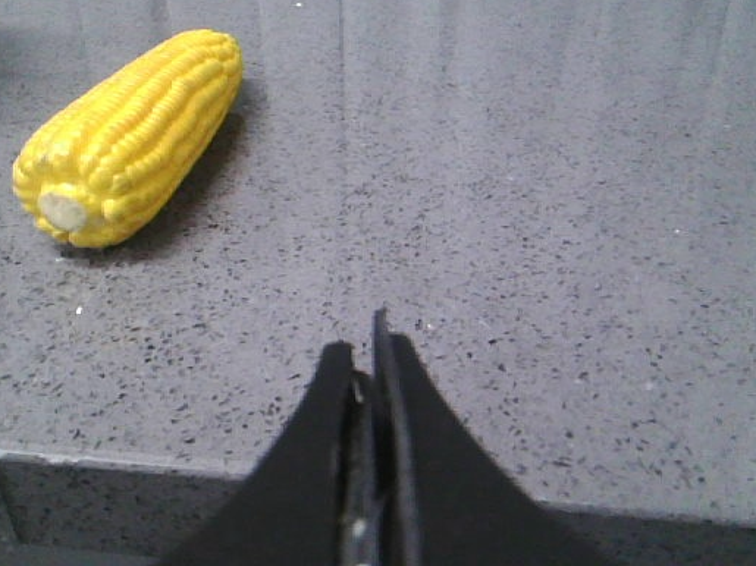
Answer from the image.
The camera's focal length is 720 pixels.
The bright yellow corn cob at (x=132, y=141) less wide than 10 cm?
Yes.
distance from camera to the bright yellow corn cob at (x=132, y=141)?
About 26.0 cm.
